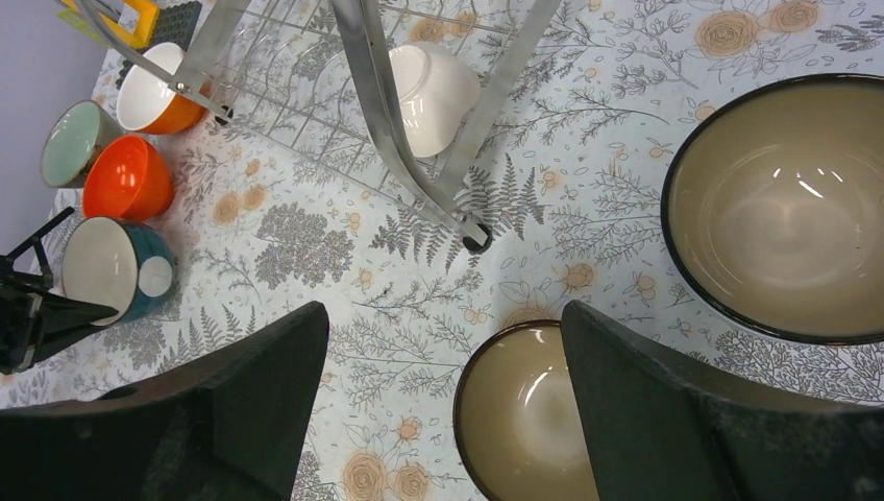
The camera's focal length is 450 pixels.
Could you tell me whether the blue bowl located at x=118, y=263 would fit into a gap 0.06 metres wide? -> no
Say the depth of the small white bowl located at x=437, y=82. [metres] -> 0.318 metres
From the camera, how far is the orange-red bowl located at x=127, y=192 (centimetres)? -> 53.7 centimetres
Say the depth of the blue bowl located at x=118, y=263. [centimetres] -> 45.8 centimetres
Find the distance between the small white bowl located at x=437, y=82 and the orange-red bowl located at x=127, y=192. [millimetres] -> 438 millimetres
